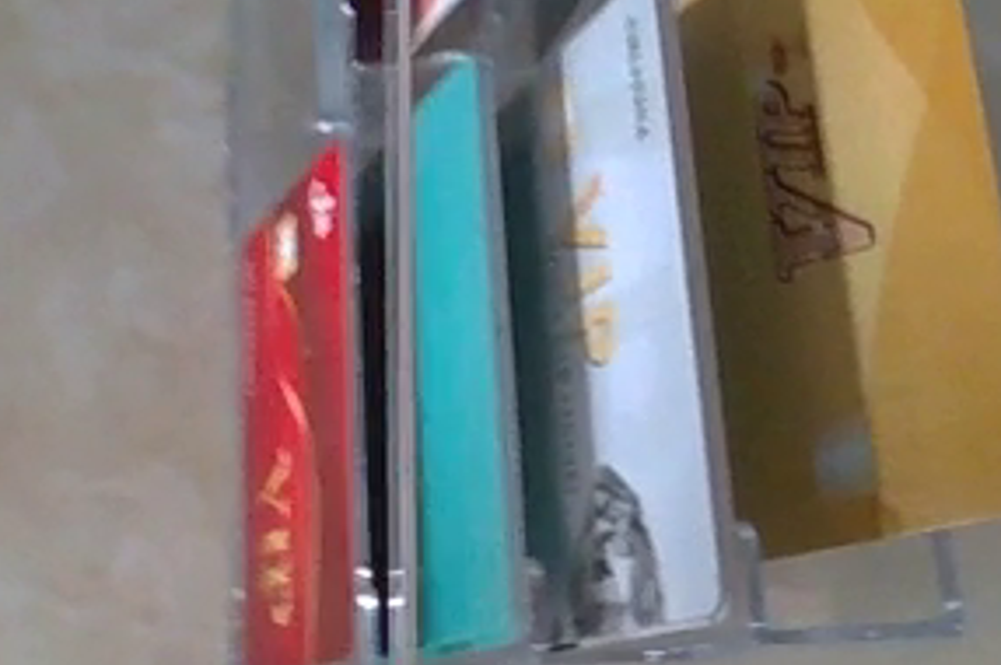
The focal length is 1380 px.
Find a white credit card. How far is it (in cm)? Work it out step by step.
Location: (617, 442)
Endpoints: (582, 27), (633, 634)
Span in pixels = sqrt((633 - 582)**2 + (634 - 27)**2) = 609 px
Real span ~ 8.4 cm
Depth = focal length * real span / span in pixels = 1380 * 8.4 / 609 = 19.0 cm
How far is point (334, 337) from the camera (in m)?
0.223
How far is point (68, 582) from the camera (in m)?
0.262
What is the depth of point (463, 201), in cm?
20.3
